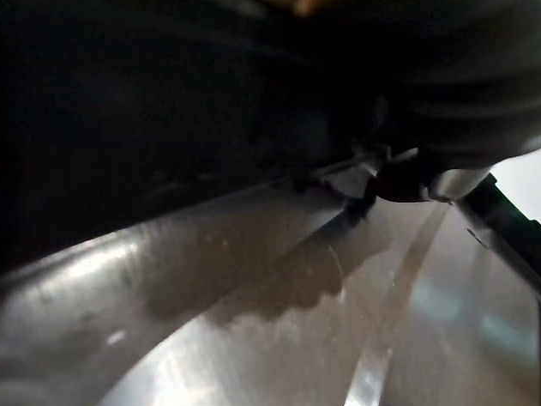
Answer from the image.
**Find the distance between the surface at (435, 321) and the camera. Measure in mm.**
106 millimeters

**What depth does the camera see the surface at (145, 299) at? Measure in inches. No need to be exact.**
2 inches

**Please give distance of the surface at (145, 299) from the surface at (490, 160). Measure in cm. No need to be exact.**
9 centimeters

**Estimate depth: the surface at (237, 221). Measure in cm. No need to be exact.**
7 centimeters

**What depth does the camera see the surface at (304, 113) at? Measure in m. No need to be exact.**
0.08 meters

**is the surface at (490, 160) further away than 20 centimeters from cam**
No

